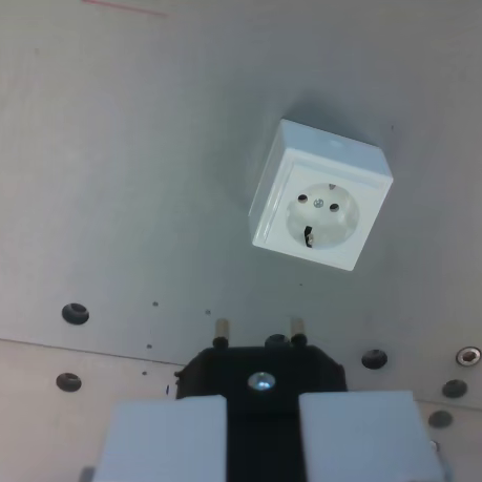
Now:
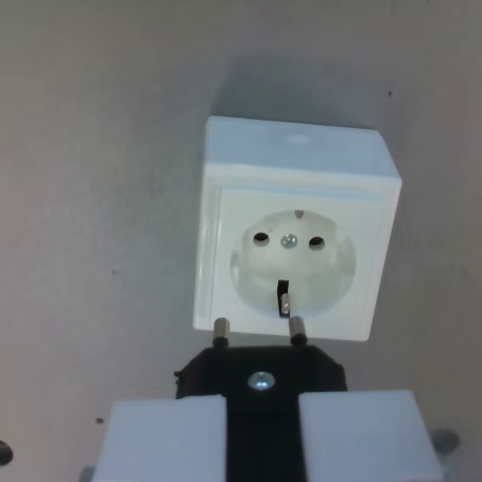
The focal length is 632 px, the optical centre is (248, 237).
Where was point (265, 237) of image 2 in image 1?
[304, 198]
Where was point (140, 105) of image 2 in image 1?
[241, 103]
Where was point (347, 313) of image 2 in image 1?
[344, 251]
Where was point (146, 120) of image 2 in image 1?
[242, 113]
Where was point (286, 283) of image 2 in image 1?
[310, 228]
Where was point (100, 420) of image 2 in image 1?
[155, 304]
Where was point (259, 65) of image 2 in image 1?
[319, 94]
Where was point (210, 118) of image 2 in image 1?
[282, 120]
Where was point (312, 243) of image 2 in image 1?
[331, 207]
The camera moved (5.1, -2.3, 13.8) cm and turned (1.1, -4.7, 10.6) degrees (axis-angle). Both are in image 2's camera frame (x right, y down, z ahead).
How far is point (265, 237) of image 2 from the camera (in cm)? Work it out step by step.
In image 1: (304, 198)
Lens distortion: small
Without the rotation = (304, 198) rotated by (-1.1, 4.7, -10.6) degrees = (349, 195)
Disparity in x = 349 - 265 = 84 px
Pixels from centre = 349 - 248 = 101 px
Depth = (focal length * move right - pixels from centre * move ahead) / disparity = (632 * 5.1 - 101 * 13.8) / 84 = (3223.2 - 1393.8) / 84 = 1829.4 / 84 = 21.8 cm
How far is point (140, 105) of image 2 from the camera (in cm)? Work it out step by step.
In image 1: (241, 103)
Lens distortion: small
Without the rotation = (241, 103) rotated by (-1.1, 4.7, -10.6) degrees = (269, 114)
Disparity in x = 269 - 140 = 129 px
Pixels from centre = 269 - 248 = 21 px
Depth = (focal length * move right - pixels from centre * move ahead) / disparity = (632 * 5.1 - 21 * 13.8) / 129 = (3223.2 - 289.8) / 129 = 2933.4 / 129 = 22.7 cm
